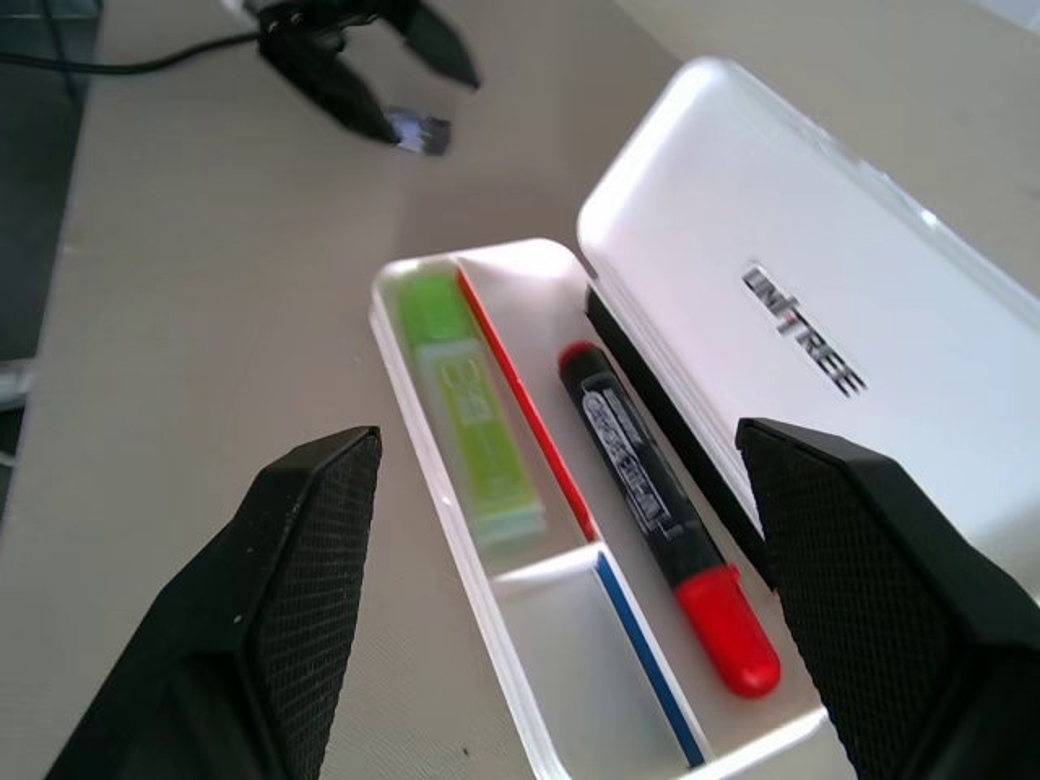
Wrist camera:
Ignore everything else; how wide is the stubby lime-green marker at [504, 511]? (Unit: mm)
approximately 23 millimeters
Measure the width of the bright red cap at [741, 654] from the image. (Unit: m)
approximately 0.017 meters
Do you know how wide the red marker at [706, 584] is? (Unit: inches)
approximately 0.7 inches
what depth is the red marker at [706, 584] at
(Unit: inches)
approximately 7.1 inches
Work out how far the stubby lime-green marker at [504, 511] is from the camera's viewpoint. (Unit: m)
approximately 0.193 meters
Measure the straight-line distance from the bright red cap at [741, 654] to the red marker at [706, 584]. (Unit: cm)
approximately 2.0 centimeters
